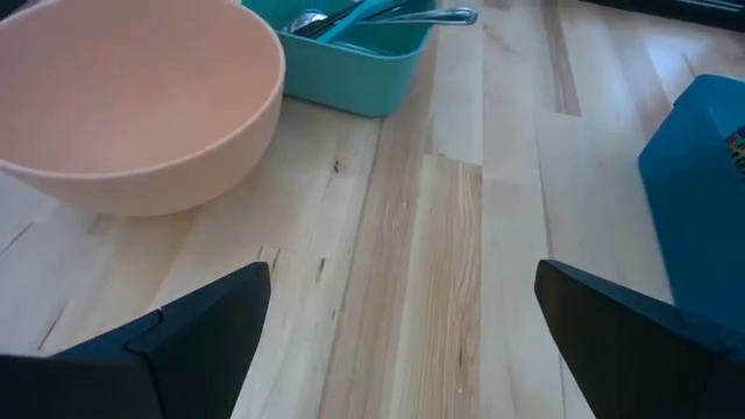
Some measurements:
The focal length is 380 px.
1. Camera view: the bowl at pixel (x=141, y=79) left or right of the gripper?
Left.
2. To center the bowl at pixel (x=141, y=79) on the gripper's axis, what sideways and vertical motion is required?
Left: 16.2 centimeters, then up: 5.4 centimeters.
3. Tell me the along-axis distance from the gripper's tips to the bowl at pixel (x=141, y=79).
15.9 centimeters.
